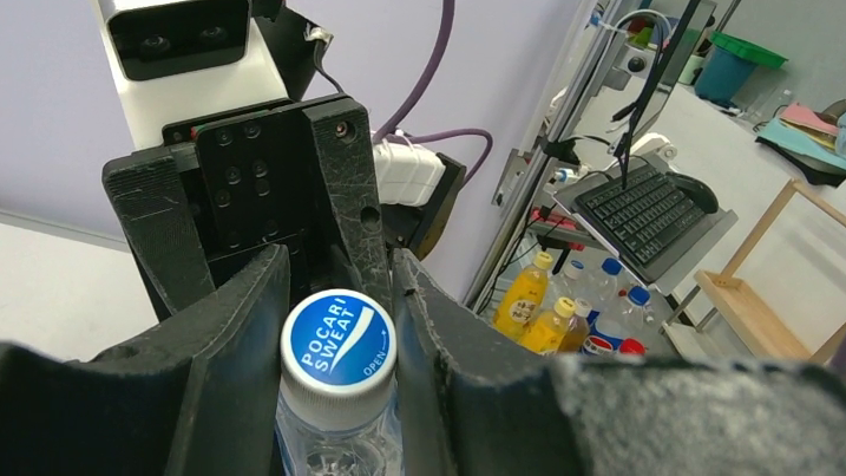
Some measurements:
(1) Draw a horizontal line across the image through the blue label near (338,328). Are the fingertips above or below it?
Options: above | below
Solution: above
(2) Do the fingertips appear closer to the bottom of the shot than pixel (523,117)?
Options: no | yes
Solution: yes
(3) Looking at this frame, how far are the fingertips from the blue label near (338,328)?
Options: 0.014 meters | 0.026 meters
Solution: 0.026 meters
